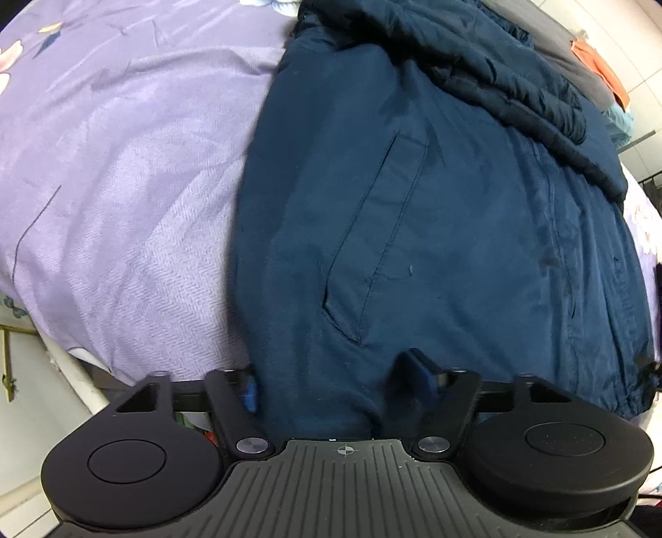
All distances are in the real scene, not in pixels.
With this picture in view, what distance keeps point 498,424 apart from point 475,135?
267 millimetres

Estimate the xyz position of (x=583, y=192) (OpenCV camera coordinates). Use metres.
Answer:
(0.312, -0.112, 0.291)

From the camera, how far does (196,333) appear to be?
0.145 meters

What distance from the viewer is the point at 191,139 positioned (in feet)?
0.577

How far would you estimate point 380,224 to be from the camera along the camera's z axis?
17.6cm

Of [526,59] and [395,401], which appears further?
[526,59]

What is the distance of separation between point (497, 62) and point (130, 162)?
349mm

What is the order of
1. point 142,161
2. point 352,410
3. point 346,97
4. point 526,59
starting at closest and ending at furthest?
point 352,410, point 142,161, point 346,97, point 526,59

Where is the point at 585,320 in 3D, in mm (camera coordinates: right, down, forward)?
(246, 41, 233)

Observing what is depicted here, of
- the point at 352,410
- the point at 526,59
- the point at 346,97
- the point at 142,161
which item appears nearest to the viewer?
the point at 352,410

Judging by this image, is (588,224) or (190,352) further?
(588,224)

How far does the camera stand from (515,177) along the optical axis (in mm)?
249

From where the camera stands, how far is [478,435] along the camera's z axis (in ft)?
0.189

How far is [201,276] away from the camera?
153 mm

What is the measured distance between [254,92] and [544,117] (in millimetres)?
310

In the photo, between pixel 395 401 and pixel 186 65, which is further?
pixel 186 65

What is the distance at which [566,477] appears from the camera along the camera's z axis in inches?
1.43

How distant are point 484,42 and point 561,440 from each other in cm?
38.8

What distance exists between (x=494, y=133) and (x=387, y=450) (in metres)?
0.309

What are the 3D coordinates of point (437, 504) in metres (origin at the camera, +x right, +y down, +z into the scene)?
(0.018, 0.041, 0.043)

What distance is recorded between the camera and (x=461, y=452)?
0.197 ft

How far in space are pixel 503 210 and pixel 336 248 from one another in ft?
0.521

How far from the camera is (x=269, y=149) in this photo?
0.177 metres
